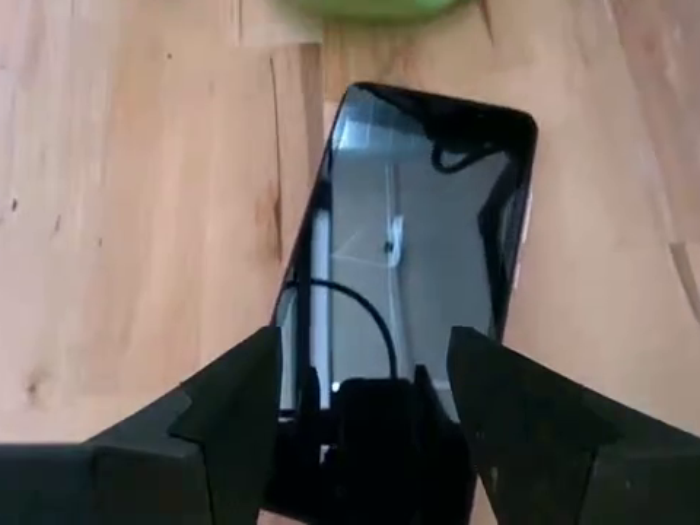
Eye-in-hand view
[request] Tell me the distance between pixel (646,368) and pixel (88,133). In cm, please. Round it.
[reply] 23 centimeters
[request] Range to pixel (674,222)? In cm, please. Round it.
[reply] 17 centimeters
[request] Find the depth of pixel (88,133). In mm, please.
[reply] 190 millimeters
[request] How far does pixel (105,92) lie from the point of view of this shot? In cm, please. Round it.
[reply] 20 centimeters
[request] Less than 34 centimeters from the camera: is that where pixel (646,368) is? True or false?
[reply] True
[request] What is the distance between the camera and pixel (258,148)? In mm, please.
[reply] 186 millimeters
